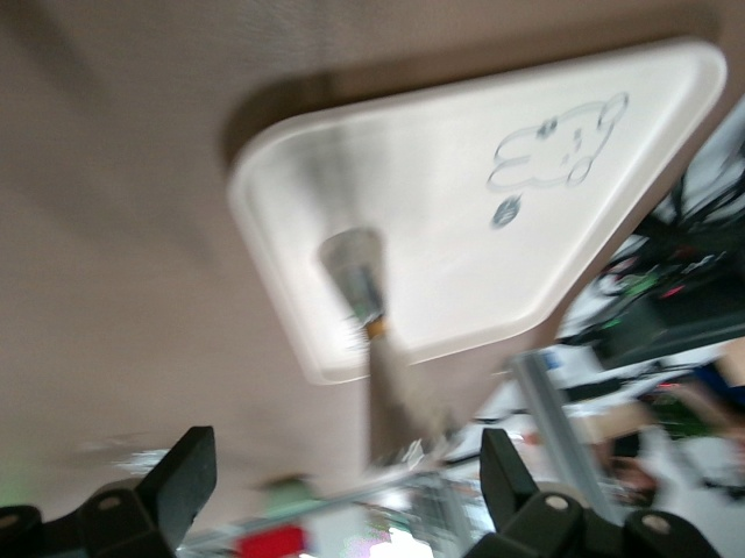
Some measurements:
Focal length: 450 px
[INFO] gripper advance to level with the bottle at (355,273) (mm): 79
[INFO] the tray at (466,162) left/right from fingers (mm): right 52
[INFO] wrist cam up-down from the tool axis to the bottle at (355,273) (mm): up 61
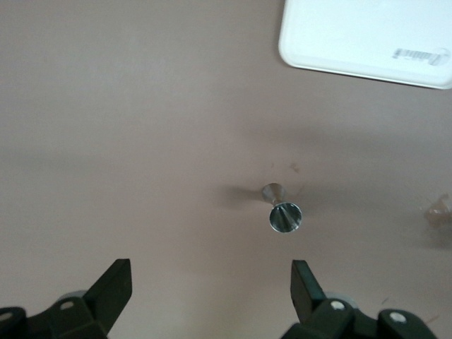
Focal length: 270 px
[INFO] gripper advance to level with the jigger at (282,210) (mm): 230
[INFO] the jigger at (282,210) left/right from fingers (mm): right 88
